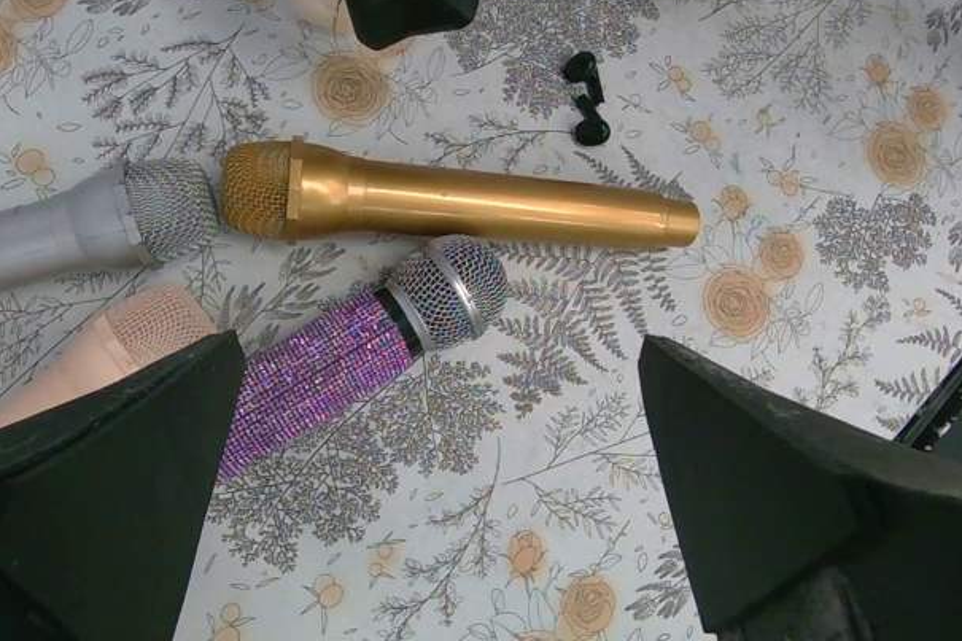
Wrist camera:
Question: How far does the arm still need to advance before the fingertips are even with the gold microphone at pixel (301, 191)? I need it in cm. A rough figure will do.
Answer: Approx. 13 centimetres.

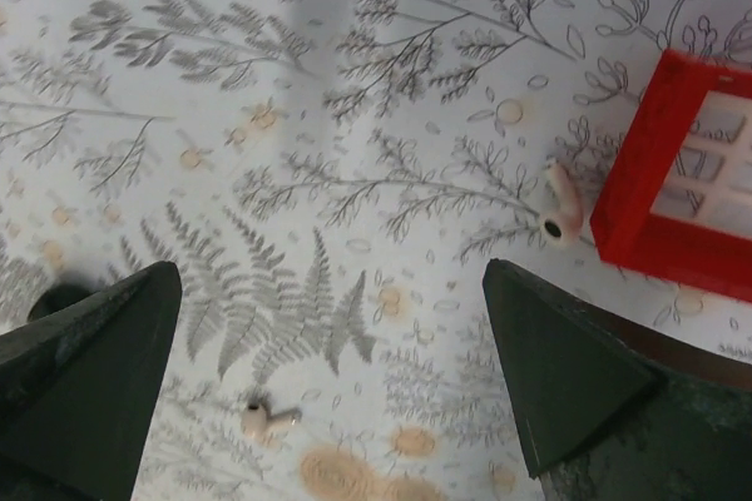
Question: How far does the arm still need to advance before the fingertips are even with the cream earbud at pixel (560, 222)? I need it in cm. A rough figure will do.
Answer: Approx. 3 centimetres.

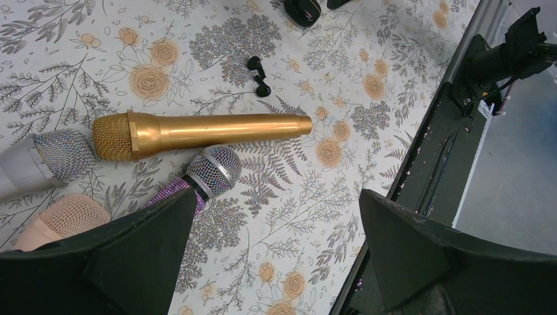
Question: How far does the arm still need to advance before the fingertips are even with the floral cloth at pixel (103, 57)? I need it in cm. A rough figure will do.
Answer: Approx. 19 centimetres.

